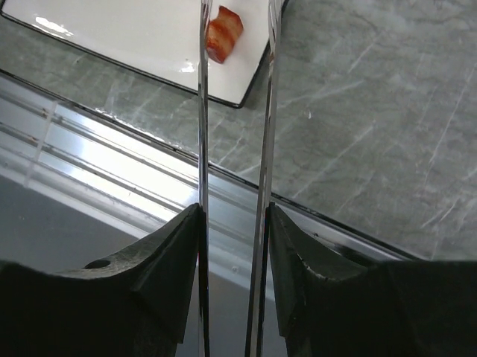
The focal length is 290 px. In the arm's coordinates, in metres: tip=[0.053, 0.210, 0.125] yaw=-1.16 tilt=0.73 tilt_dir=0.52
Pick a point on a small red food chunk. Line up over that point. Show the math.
Small red food chunk: at (226, 27)
Spot straight below the gripper: (252, 177)
Offset right in the image ≈ -0.018 m
Offset up in the image ≈ 0.119 m
Image right, in the arm's axes = (cos(yaw), sin(yaw)) = (cos(-1.16), sin(-1.16)) = (0.399, -0.917)
Image up, in the arm's axes = (-sin(yaw), cos(yaw)) = (0.917, 0.399)
Move = offset right × image right + offset up × image up = -0.018 × (0.399, -0.917) + 0.119 × (0.917, 0.399) = (0.102, 0.064) m
New position = tip + move = (0.053, 0.210) + (0.102, 0.064) = (0.155, 0.274) m
Distance to move = √(0.102² + 0.064²) = 0.120 m
Lined up before the move (within 0.02 m)? 0.120 ≥ 0.02, so no
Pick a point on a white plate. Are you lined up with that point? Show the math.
White plate: at (150, 36)
Spot straight below the gripper: (252, 177)
Offset right in the image ≈ -0.086 m
Offset up in the image ≈ 0.120 m
Image right, in the arm's axes = (cos(yaw), sin(yaw)) = (cos(-1.16), sin(-1.16)) = (0.399, -0.917)
Image up, in the arm's axes = (-sin(yaw), cos(yaw)) = (0.917, 0.399)
Move = offset right × image right + offset up × image up = -0.086 × (0.399, -0.917) + 0.120 × (0.917, 0.399) = (0.076, 0.127) m
New position = tip + move = (0.053, 0.210) + (0.076, 0.127) = (0.129, 0.337) m
Distance to move = √(0.076² + 0.127²) = 0.148 m
Lined up (within 0.02 m)? 0.148 ≥ 0.02, so no
